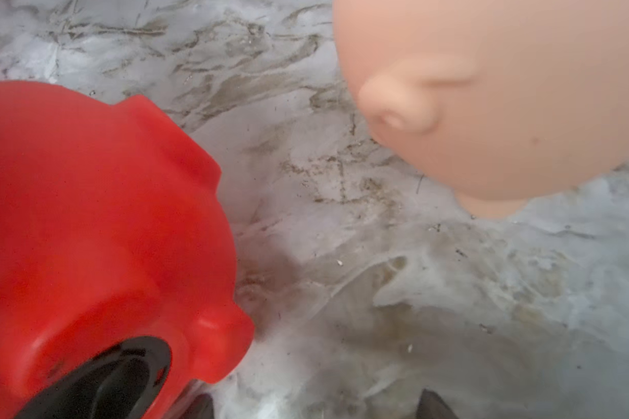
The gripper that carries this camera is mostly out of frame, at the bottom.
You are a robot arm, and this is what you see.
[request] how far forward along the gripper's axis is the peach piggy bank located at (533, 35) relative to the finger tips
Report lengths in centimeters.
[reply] ~0.6 centimeters
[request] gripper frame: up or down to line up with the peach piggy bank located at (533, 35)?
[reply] up
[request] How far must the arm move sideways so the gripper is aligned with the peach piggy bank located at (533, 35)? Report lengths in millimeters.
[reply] 38 millimeters right
